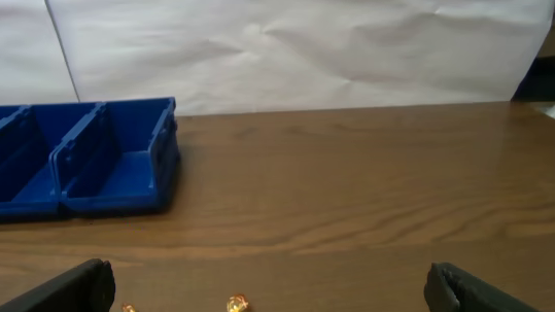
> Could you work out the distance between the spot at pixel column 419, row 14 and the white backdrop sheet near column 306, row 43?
7.6 inches.
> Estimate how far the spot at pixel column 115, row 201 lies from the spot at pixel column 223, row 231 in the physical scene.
4.6 inches.
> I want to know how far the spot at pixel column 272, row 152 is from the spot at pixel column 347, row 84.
8.4 inches.
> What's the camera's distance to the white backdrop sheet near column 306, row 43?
22.2 inches.
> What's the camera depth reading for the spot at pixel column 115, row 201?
13.8 inches.
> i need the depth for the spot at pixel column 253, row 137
21.0 inches.
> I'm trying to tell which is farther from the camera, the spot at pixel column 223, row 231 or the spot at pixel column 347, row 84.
The spot at pixel column 347, row 84.
